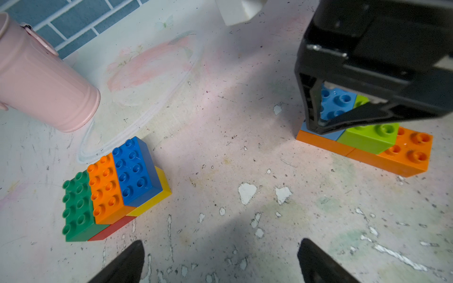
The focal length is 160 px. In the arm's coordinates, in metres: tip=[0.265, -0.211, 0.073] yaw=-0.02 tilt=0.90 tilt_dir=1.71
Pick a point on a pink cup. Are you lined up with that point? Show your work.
Pink cup: at (43, 89)
Spot straight below the gripper: (235, 235)
Offset right in the image ~ -0.240 m
Offset up in the image ~ 0.165 m
Image right, in the arm's axes = (cos(yaw), sin(yaw)) = (cos(-0.02), sin(-0.02)) = (1.000, -0.020)
Image up, in the arm's axes = (-sin(yaw), cos(yaw)) = (0.020, 1.000)
Move = offset right * image right + offset up * image up = -0.240 * (1.000, -0.020) + 0.165 * (0.020, 1.000) = (-0.237, 0.170) m
Target = tip + move = (0.265, -0.211) + (-0.237, 0.170) = (0.028, -0.041) m
Length of the move = sqrt((-0.237)**2 + 0.170**2) = 0.292 m
Lined up (within 0.02 m)? 0.292 >= 0.02, so no
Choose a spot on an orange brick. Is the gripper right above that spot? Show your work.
Orange brick: at (111, 210)
Spot straight below the gripper: (235, 235)
Offset right in the image ~ -0.114 m
Offset up in the image ~ 0.022 m
Image right, in the arm's axes = (cos(yaw), sin(yaw)) = (cos(-0.02), sin(-0.02)) = (1.000, -0.020)
Image up, in the arm's axes = (-sin(yaw), cos(yaw)) = (0.020, 1.000)
Move = offset right * image right + offset up * image up = -0.114 * (1.000, -0.020) + 0.022 * (0.020, 1.000) = (-0.114, 0.024) m
Target = tip + move = (0.265, -0.211) + (-0.114, 0.024) = (0.151, -0.187) m
Length of the move = sqrt((-0.114)**2 + 0.024**2) = 0.116 m
Lined up (within 0.02 m)? 0.116 >= 0.02, so no
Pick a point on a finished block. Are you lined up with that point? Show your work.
Finished block: at (140, 186)
Spot straight below the gripper: (235, 235)
Offset right in the image ~ -0.084 m
Offset up in the image ~ 0.041 m
Image right, in the arm's axes = (cos(yaw), sin(yaw)) = (cos(-0.02), sin(-0.02)) = (1.000, -0.020)
Image up, in the arm's axes = (-sin(yaw), cos(yaw)) = (0.020, 1.000)
Move = offset right * image right + offset up * image up = -0.084 * (1.000, -0.020) + 0.041 * (0.020, 1.000) = (-0.083, 0.043) m
Target = tip + move = (0.265, -0.211) + (-0.083, 0.043) = (0.182, -0.168) m
Length of the move = sqrt((-0.083)**2 + 0.043**2) = 0.093 m
Lined up (within 0.02 m)? 0.093 >= 0.02, so no
